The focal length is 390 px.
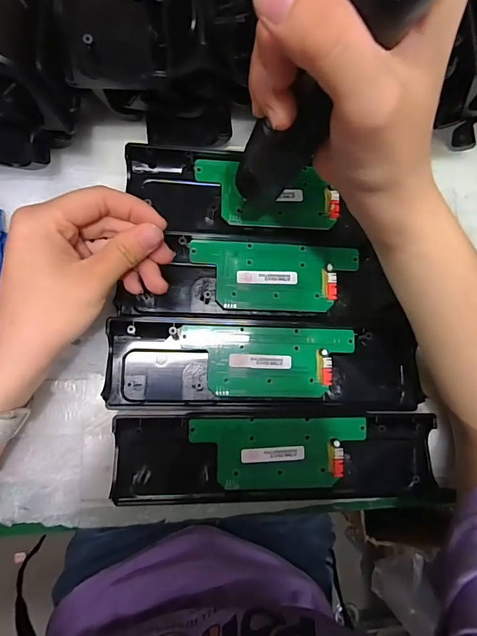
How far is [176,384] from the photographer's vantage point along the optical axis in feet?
0.991

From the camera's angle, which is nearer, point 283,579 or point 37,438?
point 37,438

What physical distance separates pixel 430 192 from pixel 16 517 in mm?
344

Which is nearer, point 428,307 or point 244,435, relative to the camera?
point 428,307

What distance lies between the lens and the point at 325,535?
1.586 ft

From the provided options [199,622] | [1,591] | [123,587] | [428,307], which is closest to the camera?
[428,307]

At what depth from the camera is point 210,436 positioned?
29.1cm

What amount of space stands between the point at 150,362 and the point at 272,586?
0.268 metres

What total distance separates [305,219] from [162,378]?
17.4 cm

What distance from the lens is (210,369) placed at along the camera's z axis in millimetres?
300

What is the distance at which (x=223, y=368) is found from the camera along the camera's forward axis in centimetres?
29.9

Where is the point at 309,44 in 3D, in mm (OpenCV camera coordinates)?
(22, -86, 124)

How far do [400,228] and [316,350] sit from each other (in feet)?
0.456

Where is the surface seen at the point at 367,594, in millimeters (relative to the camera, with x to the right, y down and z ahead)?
(345, 742, 1022)

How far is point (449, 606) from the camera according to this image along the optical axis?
23.3 centimetres

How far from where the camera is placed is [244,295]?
0.310 m

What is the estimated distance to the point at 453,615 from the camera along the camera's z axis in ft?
0.754

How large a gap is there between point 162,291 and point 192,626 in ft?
0.809

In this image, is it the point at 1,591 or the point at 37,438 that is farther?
the point at 1,591

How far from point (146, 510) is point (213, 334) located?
144 millimetres

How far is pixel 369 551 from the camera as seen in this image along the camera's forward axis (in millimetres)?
1032

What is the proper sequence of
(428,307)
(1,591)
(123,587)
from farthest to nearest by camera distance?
(1,591)
(123,587)
(428,307)

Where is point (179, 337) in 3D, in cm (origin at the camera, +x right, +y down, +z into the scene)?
(-4.6, 1.5, 30.2)
